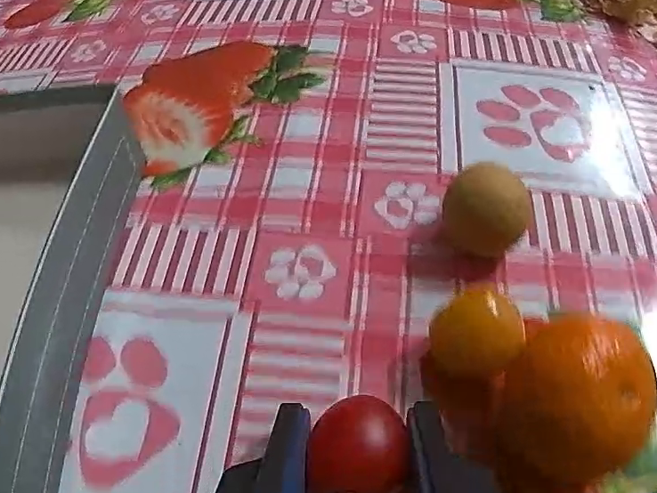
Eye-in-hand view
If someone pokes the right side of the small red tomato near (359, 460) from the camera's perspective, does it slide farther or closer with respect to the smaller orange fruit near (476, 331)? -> Farther.
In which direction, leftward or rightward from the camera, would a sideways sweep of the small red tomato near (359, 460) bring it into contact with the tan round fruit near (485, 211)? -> Rightward.
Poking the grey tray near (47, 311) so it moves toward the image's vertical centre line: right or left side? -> Left.
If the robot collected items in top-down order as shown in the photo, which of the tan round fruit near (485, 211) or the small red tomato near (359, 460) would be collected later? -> The small red tomato.
